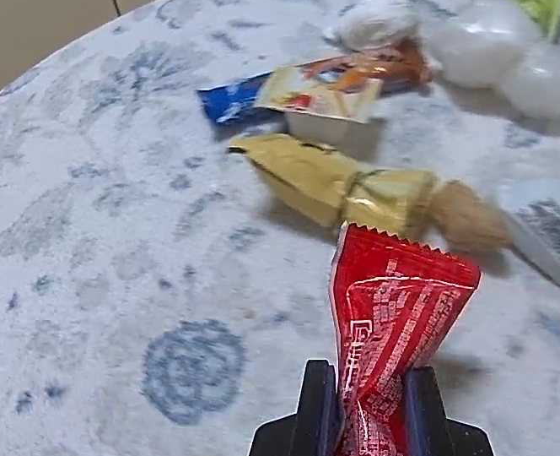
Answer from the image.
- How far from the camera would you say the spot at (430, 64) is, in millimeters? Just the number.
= 264
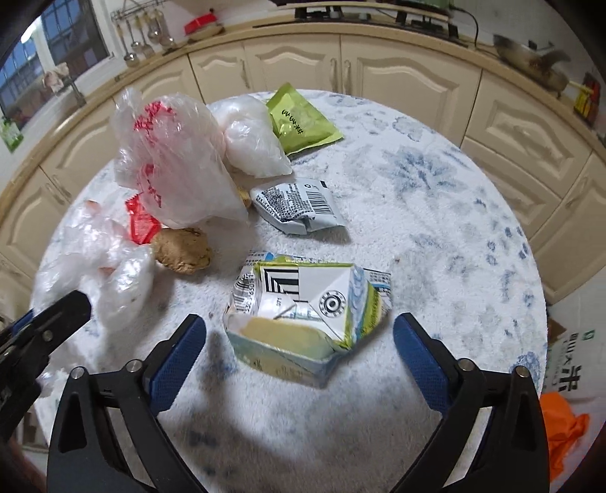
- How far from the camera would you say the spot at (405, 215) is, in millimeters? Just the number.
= 146
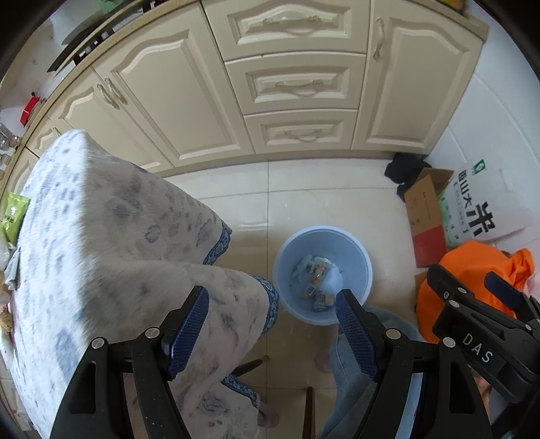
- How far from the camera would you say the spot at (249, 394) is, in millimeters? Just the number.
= 286
